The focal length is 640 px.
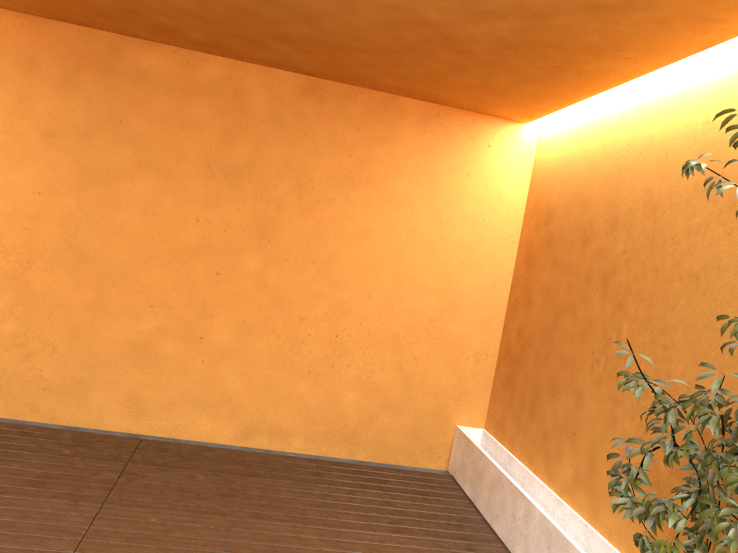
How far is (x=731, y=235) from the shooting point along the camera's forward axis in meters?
2.95

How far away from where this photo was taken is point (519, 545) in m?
3.94

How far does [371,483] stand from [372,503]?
378 millimetres

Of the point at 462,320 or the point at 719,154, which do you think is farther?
the point at 462,320

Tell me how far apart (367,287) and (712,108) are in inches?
111

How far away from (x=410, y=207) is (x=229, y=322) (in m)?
1.72

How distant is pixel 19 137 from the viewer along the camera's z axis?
4722 millimetres

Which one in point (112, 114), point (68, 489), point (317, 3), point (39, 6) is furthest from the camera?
point (112, 114)

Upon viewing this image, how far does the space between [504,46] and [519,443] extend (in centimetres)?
281

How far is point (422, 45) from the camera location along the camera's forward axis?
3.84 meters

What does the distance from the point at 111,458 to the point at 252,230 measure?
76.4 inches

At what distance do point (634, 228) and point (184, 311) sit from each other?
330cm

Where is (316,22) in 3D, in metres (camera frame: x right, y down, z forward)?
(-0.31, -1.50, 3.76)

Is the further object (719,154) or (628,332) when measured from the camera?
(628,332)

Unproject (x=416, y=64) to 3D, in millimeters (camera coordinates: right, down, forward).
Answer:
(312, -1405, 4231)

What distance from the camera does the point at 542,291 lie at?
4794 mm

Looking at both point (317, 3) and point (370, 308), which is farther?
point (370, 308)

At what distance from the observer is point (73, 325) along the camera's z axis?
4.88 metres

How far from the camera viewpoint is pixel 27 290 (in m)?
4.81

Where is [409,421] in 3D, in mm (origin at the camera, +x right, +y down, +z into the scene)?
(341, 1215, 5349)

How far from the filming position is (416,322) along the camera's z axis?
17.4 ft

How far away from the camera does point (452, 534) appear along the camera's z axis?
415cm

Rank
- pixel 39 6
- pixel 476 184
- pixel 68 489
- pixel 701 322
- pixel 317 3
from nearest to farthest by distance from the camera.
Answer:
1. pixel 701 322
2. pixel 317 3
3. pixel 68 489
4. pixel 39 6
5. pixel 476 184
